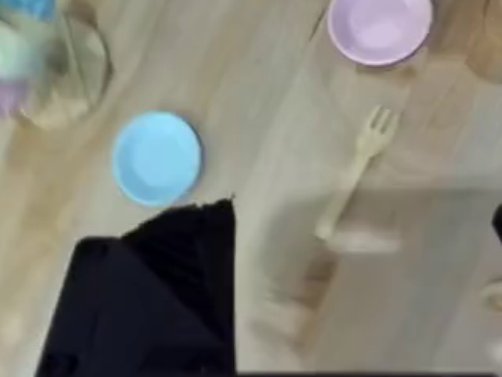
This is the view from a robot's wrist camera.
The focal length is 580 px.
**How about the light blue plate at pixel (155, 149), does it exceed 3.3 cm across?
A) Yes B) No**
A

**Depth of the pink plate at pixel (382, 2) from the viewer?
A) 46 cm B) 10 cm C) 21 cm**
A

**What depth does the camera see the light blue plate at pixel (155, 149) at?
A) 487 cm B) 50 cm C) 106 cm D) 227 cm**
B

